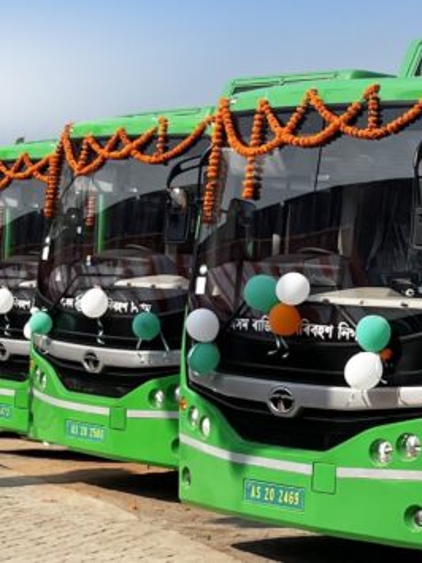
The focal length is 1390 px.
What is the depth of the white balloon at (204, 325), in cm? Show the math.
Endpoints: (184, 325), (220, 325)
Physical size ≈ 22.4 cm
Size in the image = 220 − 184 = 36 px
Depth = focal length × physical size / size in the image = 1390 × 22.4 / 36 = 864.9 cm
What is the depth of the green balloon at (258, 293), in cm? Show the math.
Endpoints: (261, 274), (262, 313)
Physical size ≈ 23.3 cm
Size in the image = √((262 − 261)² + (313 − 274)²) = 39 px
Depth = focal length × physical size / size in the image = 1390 × 23.3 / 39 = 830.4 cm
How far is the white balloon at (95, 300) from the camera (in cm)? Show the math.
Endpoints: (95, 286), (95, 319)
Physical size ≈ 26.4 cm
Size in the image = 319 − 286 = 33 px
Depth = focal length × physical size / size in the image = 1390 × 26.4 / 33 = 1112.0 cm
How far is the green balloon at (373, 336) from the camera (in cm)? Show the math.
Endpoints: (373, 314), (373, 353)
Physical size ≈ 21.4 cm
Size in the image = 353 − 314 = 39 px
Depth = focal length × physical size / size in the image = 1390 × 21.4 / 39 = 762.7 cm
